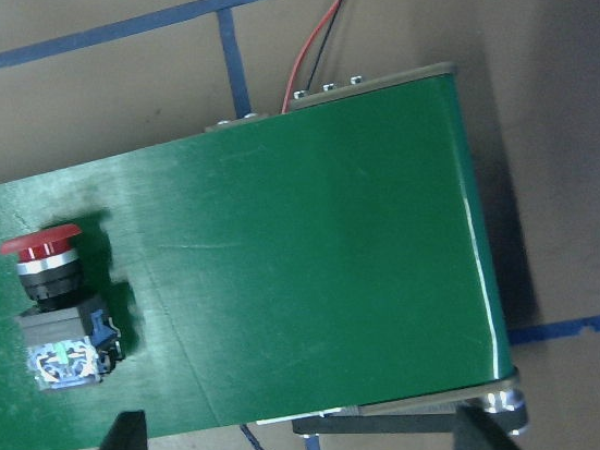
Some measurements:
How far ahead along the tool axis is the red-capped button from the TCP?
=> Depth-wise, along the approach, the red-capped button lies in front of the fingers by 9.6 centimeters.
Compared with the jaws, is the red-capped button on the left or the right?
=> The side of the gripper that the red-capped button is on is the left.
